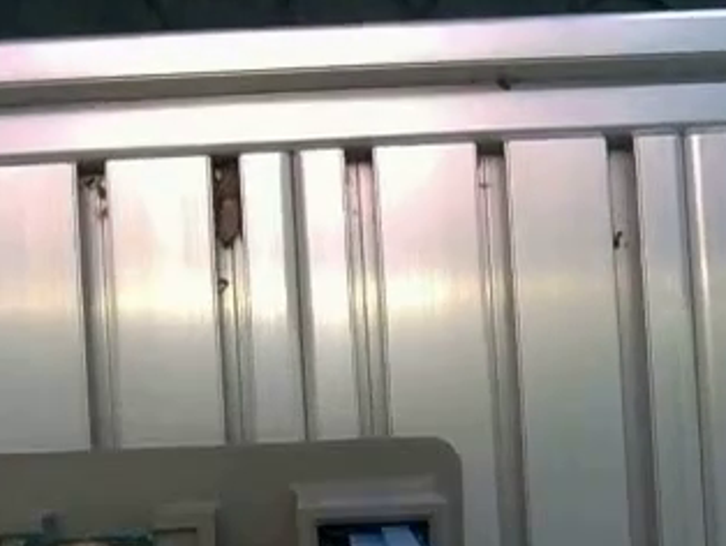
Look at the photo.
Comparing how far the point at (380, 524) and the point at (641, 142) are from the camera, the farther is the point at (641, 142).
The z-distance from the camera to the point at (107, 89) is 282 millimeters.
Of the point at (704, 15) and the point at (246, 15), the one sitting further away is the point at (246, 15).
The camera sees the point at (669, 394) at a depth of 276 millimeters.
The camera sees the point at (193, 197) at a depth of 279 millimeters.
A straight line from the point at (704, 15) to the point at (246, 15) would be 931 millimeters long.
